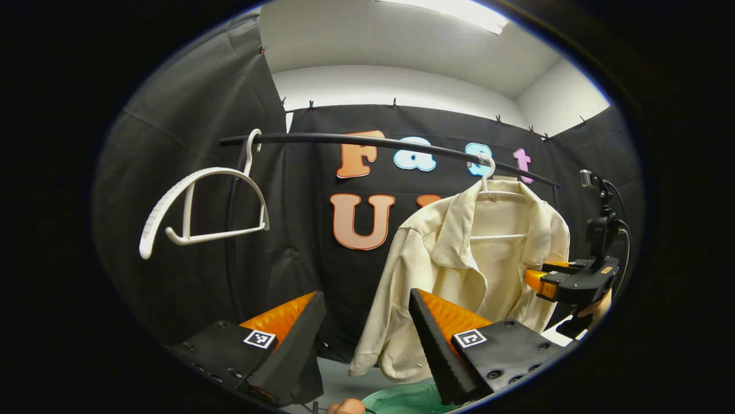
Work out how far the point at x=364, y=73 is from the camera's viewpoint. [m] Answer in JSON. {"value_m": 1.322}
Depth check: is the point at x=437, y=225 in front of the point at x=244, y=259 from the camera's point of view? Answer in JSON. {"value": true}
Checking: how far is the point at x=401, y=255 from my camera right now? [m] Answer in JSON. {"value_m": 0.357}
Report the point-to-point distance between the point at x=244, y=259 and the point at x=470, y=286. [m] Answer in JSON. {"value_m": 0.743}
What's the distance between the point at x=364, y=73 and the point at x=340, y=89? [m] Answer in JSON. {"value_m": 0.370}
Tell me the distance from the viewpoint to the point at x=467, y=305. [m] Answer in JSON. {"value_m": 0.296}
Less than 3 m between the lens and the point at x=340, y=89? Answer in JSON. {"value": true}
